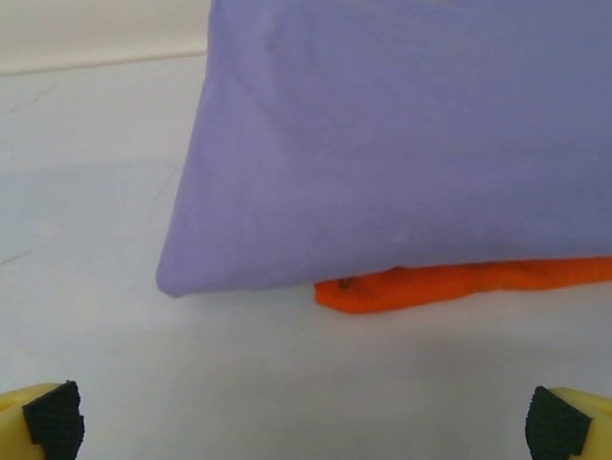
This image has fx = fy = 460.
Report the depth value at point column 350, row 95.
Approx. 24.0 centimetres
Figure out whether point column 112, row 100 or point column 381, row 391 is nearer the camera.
Point column 381, row 391
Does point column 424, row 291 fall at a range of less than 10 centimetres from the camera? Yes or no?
No
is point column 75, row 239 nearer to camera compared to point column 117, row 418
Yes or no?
No
